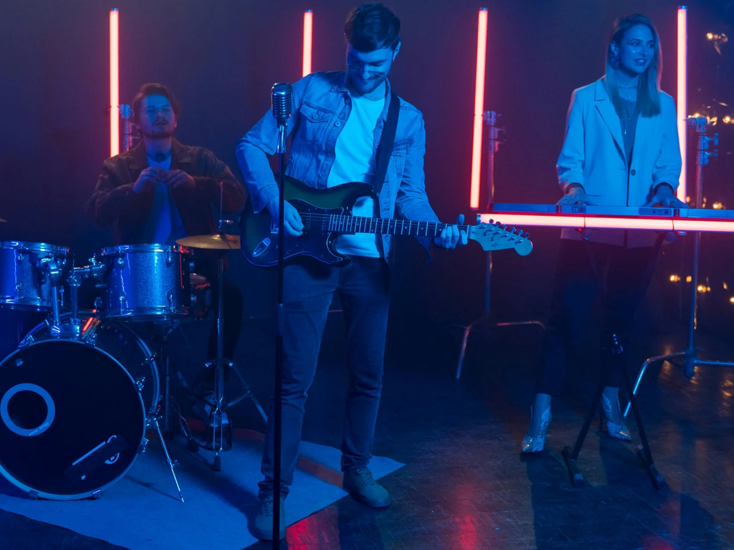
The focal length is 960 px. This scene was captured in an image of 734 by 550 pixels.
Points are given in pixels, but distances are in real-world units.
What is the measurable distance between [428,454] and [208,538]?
124cm

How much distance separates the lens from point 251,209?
125 inches

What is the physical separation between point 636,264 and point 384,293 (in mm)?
1307

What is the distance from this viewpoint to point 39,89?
6.17 metres

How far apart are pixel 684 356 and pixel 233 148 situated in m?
3.39

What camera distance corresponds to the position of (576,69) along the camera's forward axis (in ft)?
22.5

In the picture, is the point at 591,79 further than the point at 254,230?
Yes

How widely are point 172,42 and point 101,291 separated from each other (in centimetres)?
333

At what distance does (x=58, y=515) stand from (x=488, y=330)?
3431 millimetres

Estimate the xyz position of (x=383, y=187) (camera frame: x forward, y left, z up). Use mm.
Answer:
(3228, -54, 294)

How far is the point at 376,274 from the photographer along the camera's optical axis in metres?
3.24

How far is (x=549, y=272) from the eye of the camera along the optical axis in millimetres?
7081

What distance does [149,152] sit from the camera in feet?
15.9

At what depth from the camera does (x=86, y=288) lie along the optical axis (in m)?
3.84

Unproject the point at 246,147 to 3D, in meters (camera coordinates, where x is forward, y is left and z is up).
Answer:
(3.10, 0.39, 0.41)

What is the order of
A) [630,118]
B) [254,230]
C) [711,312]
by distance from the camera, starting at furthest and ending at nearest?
1. [711,312]
2. [630,118]
3. [254,230]

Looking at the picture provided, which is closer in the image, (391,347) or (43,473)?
(43,473)

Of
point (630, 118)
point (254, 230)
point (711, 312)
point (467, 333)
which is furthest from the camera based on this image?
point (711, 312)

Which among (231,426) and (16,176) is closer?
(231,426)

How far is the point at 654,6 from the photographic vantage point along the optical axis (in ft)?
22.2

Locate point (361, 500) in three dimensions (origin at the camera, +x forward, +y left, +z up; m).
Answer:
(3.47, 0.02, -0.81)

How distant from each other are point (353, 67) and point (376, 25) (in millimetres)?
155

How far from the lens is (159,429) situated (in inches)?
146
